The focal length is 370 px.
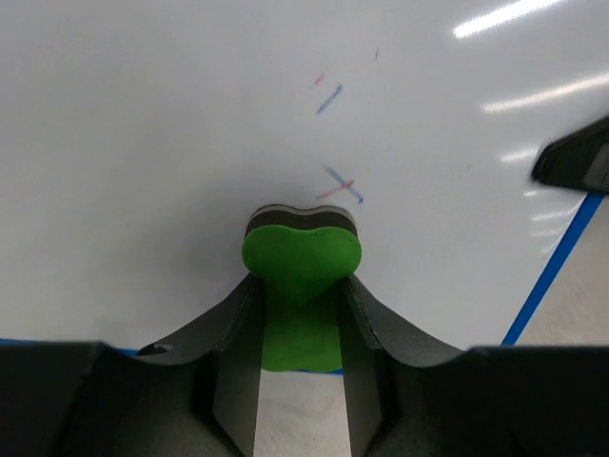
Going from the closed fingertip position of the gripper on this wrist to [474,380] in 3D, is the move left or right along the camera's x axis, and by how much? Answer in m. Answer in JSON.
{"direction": "right", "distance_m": 0.019}

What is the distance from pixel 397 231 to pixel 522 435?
0.148 m

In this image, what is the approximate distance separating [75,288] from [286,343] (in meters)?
0.118

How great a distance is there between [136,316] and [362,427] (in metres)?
0.147

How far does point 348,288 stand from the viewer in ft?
0.399

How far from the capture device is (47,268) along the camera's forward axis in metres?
0.181

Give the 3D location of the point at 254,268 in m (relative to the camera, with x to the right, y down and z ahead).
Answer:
(-0.019, 0.012, 0.134)

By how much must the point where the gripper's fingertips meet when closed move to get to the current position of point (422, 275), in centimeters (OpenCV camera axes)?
(6.0, 0.4, 3.9)

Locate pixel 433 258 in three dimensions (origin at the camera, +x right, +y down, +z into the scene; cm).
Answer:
(6.2, 1.2, 18.3)

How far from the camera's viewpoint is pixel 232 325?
9.0 cm

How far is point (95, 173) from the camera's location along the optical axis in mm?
162

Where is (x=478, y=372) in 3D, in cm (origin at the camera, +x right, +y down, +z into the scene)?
(1.7, 1.4, 3.8)

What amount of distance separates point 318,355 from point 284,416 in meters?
0.079

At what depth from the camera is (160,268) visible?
0.182m

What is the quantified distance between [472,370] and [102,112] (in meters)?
0.168

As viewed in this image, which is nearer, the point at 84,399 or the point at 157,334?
the point at 84,399

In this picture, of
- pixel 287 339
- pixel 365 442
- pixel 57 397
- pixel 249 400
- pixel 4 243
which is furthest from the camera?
pixel 4 243

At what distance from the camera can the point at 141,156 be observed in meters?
0.160

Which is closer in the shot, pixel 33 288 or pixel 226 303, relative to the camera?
pixel 226 303

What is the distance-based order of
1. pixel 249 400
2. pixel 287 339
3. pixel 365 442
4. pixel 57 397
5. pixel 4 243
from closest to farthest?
1. pixel 57 397
2. pixel 365 442
3. pixel 249 400
4. pixel 287 339
5. pixel 4 243

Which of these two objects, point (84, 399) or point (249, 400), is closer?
point (84, 399)

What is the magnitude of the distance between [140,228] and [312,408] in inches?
5.28

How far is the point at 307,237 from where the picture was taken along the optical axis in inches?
5.10

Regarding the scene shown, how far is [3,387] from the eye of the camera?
0.106ft

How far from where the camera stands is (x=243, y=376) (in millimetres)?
93

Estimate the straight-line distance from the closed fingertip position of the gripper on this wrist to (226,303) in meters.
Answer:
0.050

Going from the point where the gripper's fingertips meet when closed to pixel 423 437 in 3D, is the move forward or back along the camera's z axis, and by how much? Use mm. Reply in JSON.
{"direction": "back", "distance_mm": 96}
